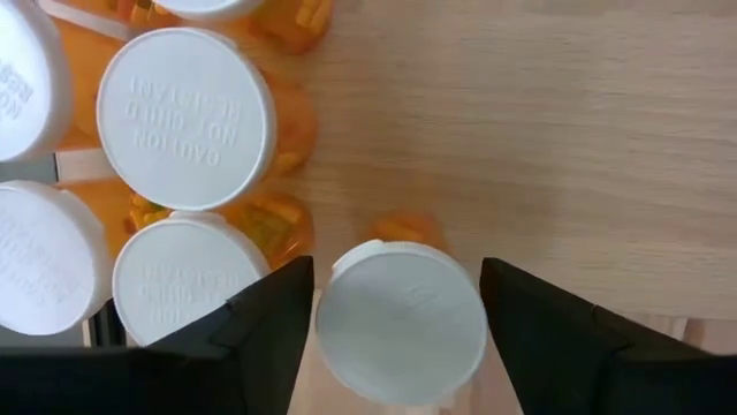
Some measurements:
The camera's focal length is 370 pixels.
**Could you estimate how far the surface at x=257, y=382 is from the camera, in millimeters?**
Approximately 63 mm.

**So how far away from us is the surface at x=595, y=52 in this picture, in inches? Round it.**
Looks like 5 in.

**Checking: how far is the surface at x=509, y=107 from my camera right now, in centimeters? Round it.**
It's about 14 cm away.

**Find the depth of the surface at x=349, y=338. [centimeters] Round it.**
I'd estimate 9 cm.

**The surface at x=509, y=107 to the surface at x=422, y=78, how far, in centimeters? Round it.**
It comes to 3 cm.

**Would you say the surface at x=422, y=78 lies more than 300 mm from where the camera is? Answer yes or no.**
no

